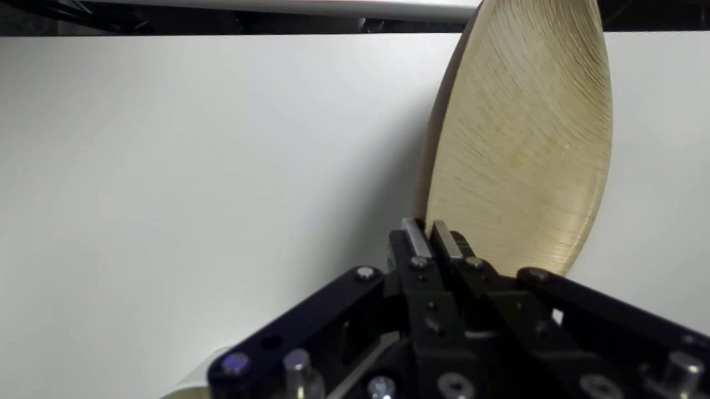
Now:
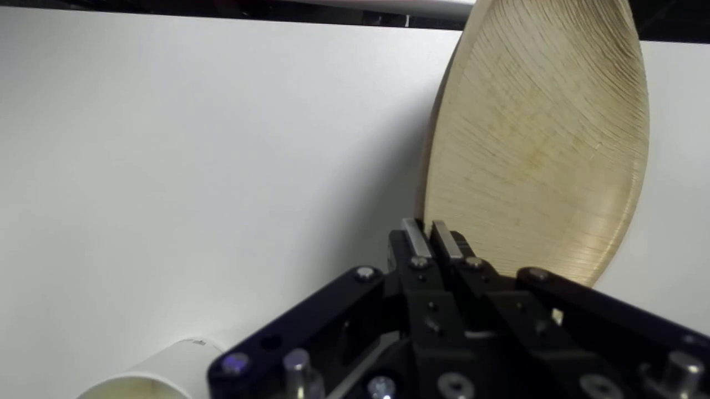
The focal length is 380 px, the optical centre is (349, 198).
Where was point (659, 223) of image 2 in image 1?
[659, 201]
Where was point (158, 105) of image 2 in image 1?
[181, 124]
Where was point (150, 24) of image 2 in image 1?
[167, 45]
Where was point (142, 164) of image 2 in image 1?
[171, 182]
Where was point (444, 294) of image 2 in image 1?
on the gripper
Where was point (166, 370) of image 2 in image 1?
hidden
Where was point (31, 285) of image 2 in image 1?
[73, 307]
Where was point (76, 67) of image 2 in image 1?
[98, 92]
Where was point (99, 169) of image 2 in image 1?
[129, 190]
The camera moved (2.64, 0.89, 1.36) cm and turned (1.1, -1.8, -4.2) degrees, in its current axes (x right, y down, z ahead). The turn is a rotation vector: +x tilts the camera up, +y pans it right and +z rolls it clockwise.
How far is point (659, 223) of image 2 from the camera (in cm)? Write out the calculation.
In image 1: (659, 201)
Lens distortion: small
With the camera's turn undone = (659, 201) rotated by (-1.1, 1.8, 4.2) degrees = (678, 232)
Shift in x = 678 - 659 = 19 px
Pixels from centre = 678 - 349 = 329 px
Depth = (focal length * move right - pixels from centre * move ahead) / shift = (380 * 2.64 - 329 * 1.36) / 19 = (1003.2 - 447.44) / 19 = 555.76 / 19 = 29.3 cm
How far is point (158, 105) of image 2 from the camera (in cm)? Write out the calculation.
In image 1: (181, 124)
Lens distortion: small
With the camera's turn undone = (181, 124) rotated by (-1.1, 1.8, 4.2) degrees = (201, 121)
Shift in x = 201 - 158 = 43 px
Pixels from centre = 201 - 349 = -148 px
Depth = (focal length * move right - pixels from centre * move ahead) / shift = (380 * 2.64 - (-148) * 1.36) / 43 = (1003.2 - (-201.28)) / 43 = 1204.48 / 43 = 28.0 cm
